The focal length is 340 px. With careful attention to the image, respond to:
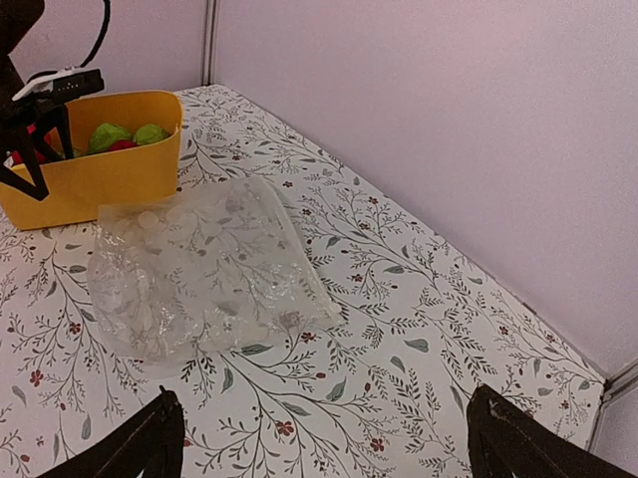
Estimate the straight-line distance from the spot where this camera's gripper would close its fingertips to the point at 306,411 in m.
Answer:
0.235

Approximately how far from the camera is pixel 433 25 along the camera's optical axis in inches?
16.49

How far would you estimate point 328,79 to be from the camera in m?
0.602

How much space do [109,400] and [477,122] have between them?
0.567m

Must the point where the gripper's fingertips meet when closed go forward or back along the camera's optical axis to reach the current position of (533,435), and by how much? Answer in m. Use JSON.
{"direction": "back", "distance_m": 0.034}

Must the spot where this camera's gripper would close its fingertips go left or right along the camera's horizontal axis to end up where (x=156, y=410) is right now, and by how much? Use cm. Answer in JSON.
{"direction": "left", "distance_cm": 4.8}

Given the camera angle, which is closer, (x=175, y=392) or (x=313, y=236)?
(x=175, y=392)

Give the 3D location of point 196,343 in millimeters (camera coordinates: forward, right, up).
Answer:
(327, -129, -111)

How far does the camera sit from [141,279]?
36.7cm

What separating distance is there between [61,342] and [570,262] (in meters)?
0.658

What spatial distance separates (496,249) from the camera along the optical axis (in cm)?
48.6

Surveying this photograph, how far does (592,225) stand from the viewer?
35.9 cm

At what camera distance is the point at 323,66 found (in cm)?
59.8

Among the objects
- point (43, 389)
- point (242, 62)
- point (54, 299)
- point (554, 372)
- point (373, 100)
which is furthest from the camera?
point (242, 62)

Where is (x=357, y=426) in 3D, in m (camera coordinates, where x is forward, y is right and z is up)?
(0.293, 0.036, -0.184)

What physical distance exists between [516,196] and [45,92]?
0.591 m

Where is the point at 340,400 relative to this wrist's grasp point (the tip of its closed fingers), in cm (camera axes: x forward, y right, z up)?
(21.8, 1.9, -11.1)

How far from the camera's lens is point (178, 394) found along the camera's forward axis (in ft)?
0.923

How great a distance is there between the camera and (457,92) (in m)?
0.439

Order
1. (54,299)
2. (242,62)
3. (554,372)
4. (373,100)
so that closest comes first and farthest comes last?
1. (54,299)
2. (554,372)
3. (373,100)
4. (242,62)

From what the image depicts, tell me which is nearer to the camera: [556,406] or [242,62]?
[556,406]

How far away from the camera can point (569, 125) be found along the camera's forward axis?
1.116ft

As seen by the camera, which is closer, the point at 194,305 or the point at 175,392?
the point at 175,392

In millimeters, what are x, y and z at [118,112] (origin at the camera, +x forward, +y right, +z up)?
(456, -326, 201)

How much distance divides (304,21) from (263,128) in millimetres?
245

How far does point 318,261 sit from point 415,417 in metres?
0.231

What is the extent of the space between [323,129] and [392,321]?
423mm
